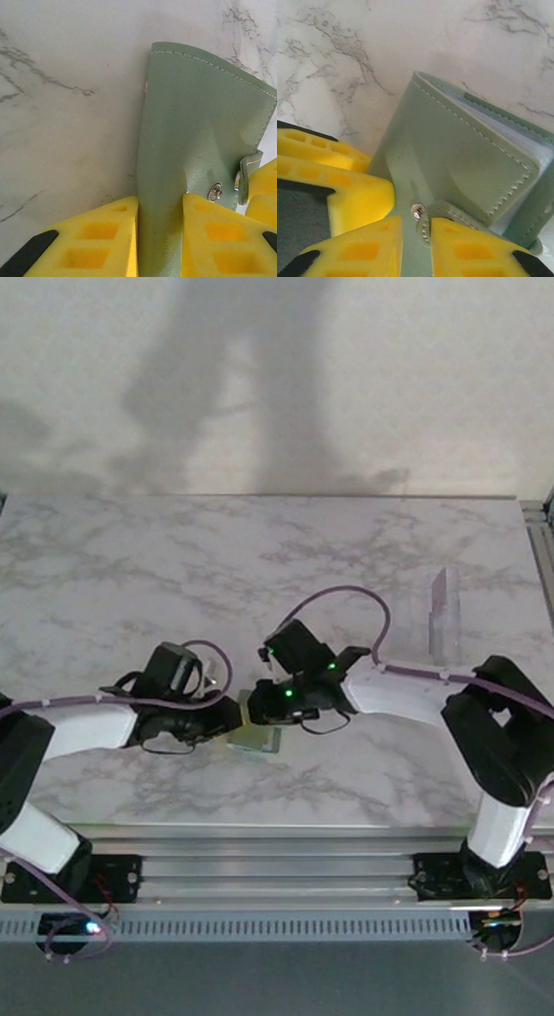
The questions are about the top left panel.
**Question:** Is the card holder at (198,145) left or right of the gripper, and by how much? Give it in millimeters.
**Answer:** 14 millimeters to the right

